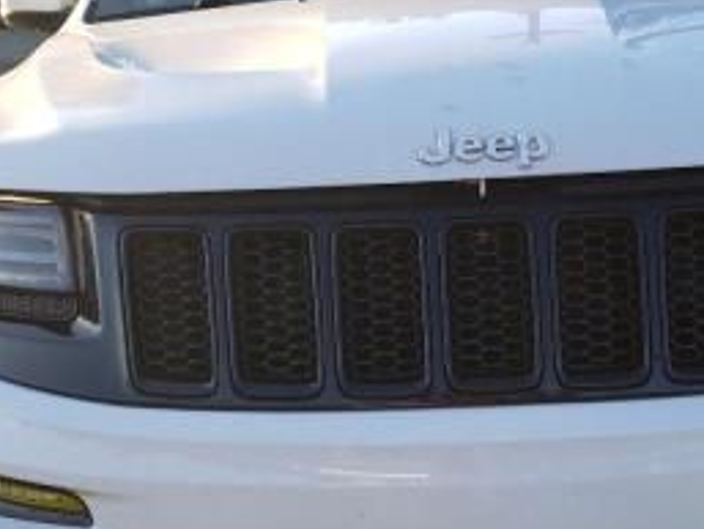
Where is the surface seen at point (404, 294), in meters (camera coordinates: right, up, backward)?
(0.07, -0.04, -1.77)

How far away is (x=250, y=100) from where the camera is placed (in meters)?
1.93

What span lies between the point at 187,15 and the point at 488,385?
1457mm

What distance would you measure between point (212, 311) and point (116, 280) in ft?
0.45

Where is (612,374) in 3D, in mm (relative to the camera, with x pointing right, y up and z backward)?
(341, -144, -1742)

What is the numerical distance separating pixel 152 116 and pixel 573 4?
3.11ft

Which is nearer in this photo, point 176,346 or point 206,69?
point 176,346

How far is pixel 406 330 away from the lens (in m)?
1.76

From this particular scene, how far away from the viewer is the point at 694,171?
1741 mm

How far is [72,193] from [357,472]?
543mm

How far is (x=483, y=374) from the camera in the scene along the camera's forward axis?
1.75 m

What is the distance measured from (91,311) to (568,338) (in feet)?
2.10

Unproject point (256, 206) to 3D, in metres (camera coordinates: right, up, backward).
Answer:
(-0.12, 0.08, -1.79)

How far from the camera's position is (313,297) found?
1780 millimetres

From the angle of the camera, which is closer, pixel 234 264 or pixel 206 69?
pixel 234 264

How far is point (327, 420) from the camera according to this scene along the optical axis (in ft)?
5.70

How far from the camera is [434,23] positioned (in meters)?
2.35

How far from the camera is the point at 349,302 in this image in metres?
1.78

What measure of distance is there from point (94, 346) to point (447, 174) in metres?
0.52

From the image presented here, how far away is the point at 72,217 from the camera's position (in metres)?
1.86
